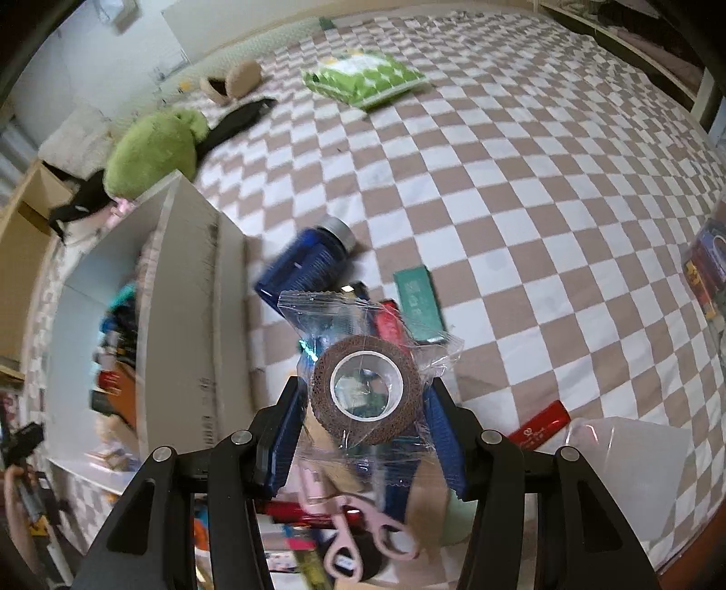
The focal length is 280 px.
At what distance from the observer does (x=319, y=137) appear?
0.332 m

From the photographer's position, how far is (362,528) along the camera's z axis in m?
0.164

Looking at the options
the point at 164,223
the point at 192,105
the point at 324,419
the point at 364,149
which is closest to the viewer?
the point at 324,419

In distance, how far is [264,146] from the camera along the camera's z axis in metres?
0.352

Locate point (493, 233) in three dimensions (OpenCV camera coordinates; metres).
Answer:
(0.118, -0.073, 0.233)

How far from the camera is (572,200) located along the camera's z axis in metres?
0.223

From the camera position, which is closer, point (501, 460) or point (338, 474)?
point (501, 460)

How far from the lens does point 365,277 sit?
248 mm

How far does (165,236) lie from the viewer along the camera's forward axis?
0.537 feet

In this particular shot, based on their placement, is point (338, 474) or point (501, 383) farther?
point (501, 383)

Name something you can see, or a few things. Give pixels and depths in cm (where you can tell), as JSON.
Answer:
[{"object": "blue bottle", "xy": [309, 263], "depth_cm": 21.4}, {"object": "open white box", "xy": [182, 282], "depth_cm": 17.7}, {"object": "clear wrapper", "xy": [365, 390]}]

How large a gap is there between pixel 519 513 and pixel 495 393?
159 millimetres

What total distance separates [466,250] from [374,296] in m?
0.092

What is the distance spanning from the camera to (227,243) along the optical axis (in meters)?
0.250

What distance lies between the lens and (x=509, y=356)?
0.642ft

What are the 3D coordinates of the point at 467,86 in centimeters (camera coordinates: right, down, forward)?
(16.2, -36.0, 31.7)

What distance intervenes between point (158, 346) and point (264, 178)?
27.3 centimetres

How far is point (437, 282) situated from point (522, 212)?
119mm
